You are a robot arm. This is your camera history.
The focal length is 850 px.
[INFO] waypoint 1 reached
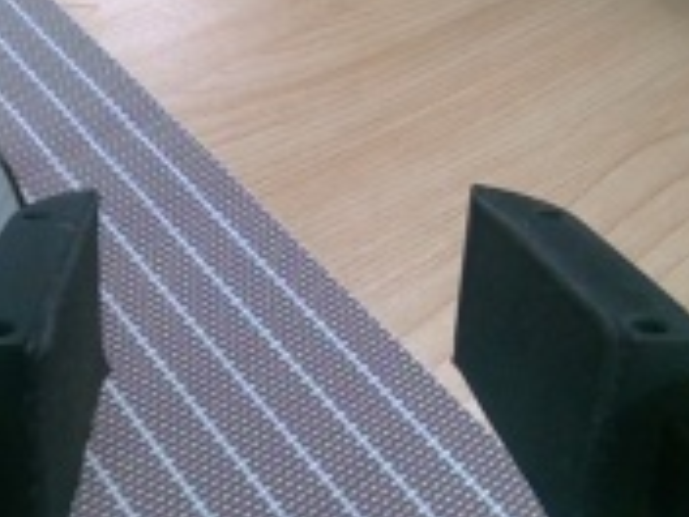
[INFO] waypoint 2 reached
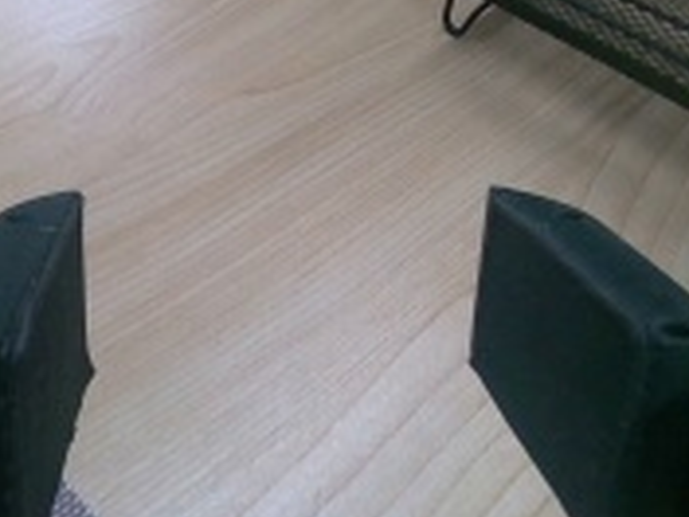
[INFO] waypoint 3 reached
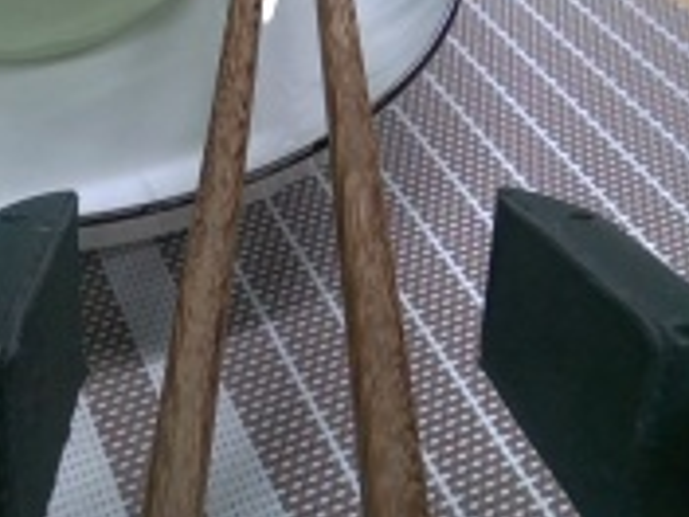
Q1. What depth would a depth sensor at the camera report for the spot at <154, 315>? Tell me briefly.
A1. The spot at <154, 315> sits 15.2 cm from the camera.

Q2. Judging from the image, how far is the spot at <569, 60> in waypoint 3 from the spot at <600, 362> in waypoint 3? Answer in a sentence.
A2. The distance from the spot at <569, 60> in waypoint 3 to the spot at <600, 362> in waypoint 3 is 14.3 cm.

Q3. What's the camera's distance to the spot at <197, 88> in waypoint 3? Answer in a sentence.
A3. The estimated depth of the spot at <197, 88> in waypoint 3 from the camera is 17.9 cm.

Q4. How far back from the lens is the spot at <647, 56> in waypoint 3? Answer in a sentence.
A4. The depth of the spot at <647, 56> in waypoint 3 is 21.7 cm.

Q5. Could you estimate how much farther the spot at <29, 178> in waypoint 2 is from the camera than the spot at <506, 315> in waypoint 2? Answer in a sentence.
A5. Depth-wise, the spot at <29, 178> in waypoint 2 exceeds the spot at <506, 315> in waypoint 2 by 14.4 cm.

